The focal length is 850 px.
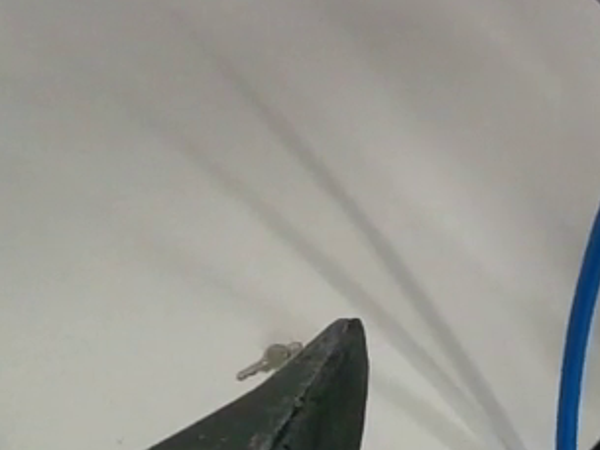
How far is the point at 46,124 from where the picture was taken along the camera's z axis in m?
0.508

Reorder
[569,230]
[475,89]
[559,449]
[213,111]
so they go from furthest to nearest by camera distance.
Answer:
[475,89]
[569,230]
[213,111]
[559,449]

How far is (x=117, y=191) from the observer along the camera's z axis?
0.499m

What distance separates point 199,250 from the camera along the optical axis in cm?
49.5

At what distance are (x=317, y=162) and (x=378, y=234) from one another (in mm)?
61

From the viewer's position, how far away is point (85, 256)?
475 millimetres

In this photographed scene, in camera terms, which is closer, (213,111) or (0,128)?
(0,128)

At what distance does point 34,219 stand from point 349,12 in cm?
27.3

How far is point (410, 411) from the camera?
48.1 centimetres

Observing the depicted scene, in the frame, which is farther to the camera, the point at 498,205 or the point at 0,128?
the point at 498,205

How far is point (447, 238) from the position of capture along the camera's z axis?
550 millimetres

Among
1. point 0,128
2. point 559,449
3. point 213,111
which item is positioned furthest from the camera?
point 213,111

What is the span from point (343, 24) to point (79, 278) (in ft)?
0.883

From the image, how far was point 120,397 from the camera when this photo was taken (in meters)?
0.443

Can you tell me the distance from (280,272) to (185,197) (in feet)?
0.223

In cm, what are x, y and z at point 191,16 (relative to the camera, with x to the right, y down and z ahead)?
(-6.6, -13.5, 58.0)

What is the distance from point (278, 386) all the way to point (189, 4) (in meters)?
0.506

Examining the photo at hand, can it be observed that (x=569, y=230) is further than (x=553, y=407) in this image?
Yes

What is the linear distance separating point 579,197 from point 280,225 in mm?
235

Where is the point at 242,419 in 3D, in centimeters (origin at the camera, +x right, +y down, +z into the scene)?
(-0.6, 2.2, 10.1)

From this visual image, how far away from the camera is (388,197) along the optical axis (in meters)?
0.554

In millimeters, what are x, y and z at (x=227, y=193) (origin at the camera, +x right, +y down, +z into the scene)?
(-39, -18, 519)

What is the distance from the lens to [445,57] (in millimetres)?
638
